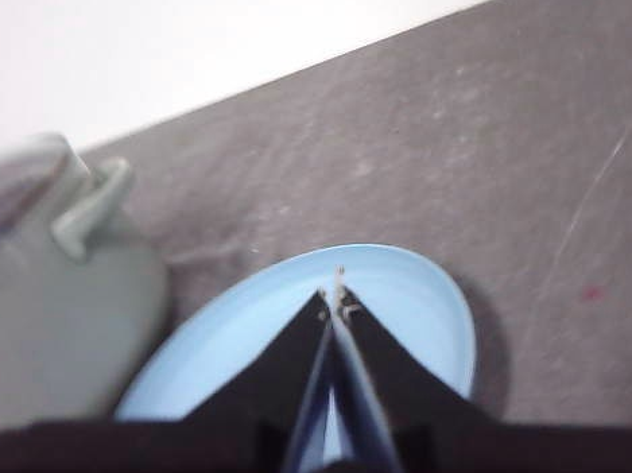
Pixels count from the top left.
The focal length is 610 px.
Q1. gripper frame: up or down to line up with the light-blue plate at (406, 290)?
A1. The gripper should go down.

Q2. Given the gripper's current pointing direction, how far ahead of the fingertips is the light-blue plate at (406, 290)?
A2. 174 millimetres.

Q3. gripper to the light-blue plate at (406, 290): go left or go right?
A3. For the light-blue plate at (406, 290), it's right.

